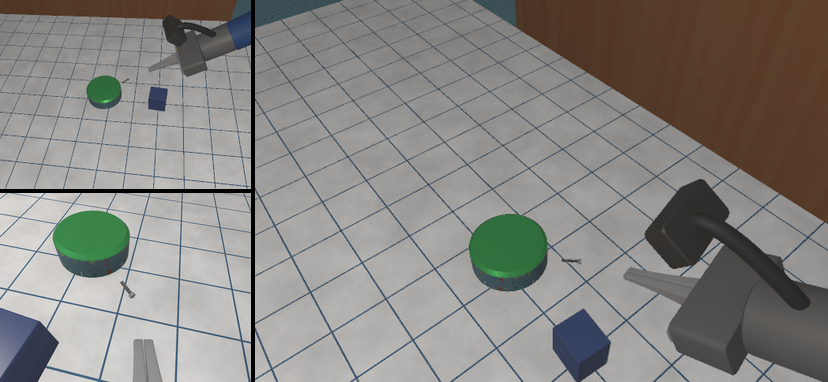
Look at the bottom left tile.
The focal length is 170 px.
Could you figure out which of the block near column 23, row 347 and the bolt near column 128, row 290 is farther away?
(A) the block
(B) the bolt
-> B
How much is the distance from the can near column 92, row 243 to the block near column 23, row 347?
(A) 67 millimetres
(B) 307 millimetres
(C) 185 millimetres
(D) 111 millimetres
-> D
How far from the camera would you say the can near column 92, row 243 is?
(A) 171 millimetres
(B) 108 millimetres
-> A
